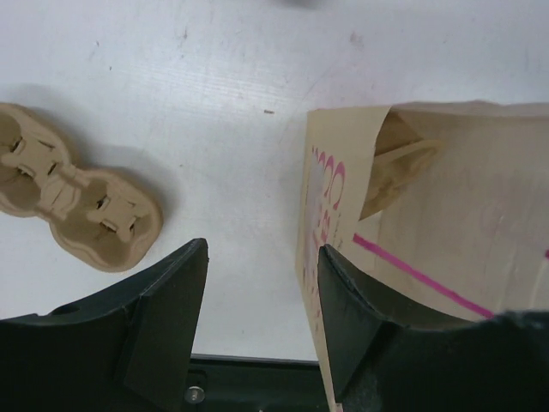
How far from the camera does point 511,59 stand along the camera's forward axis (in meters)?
0.41

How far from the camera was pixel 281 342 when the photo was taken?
19.25 inches

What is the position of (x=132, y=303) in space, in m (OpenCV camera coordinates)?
(-0.033, 0.022, 0.079)

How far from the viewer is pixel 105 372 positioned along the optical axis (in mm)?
64

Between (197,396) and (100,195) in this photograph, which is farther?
(197,396)

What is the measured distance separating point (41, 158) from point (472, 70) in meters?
0.52

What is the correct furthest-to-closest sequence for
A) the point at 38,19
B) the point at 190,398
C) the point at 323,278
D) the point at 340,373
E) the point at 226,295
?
1. the point at 190,398
2. the point at 226,295
3. the point at 38,19
4. the point at 323,278
5. the point at 340,373

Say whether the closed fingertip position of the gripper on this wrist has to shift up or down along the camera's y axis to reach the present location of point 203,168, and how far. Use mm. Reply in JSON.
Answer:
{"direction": "up", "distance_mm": 67}

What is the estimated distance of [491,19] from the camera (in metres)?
0.39

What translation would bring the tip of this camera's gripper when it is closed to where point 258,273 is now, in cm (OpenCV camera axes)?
(-1.4, 6.9, 30.7)

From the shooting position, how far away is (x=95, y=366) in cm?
6.0

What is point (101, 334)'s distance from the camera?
6.1 cm

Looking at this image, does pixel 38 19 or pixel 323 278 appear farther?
pixel 38 19

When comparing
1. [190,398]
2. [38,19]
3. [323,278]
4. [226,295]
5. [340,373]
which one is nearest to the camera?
[340,373]

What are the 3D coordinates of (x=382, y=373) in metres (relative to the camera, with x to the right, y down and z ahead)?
(0.021, 0.031, 0.063)

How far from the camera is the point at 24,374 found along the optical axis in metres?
0.05

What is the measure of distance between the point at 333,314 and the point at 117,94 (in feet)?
1.23

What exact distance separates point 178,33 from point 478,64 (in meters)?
0.35

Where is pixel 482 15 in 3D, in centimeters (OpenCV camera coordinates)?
(24.5, -22.7, 39.0)

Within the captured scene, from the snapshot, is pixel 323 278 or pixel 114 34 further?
pixel 114 34

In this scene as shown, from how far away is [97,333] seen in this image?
0.195ft

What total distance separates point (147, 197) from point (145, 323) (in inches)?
11.79

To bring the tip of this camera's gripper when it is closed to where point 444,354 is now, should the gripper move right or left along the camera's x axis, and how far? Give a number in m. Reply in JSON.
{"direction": "right", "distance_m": 0.028}

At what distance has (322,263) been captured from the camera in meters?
0.13

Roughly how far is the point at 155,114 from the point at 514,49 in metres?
0.44

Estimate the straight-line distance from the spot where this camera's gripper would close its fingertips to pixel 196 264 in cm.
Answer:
3.1

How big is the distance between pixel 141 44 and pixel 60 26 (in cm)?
8.5
